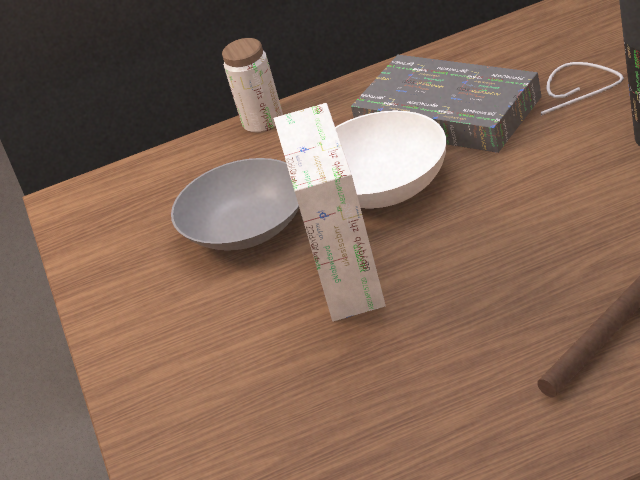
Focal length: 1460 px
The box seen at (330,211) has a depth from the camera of 5 ft.
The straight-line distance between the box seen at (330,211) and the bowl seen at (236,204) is 1 ft.
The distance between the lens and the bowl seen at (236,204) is 7 ft.
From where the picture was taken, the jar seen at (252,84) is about 7 ft away.
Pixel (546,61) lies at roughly 7 ft from the camera.
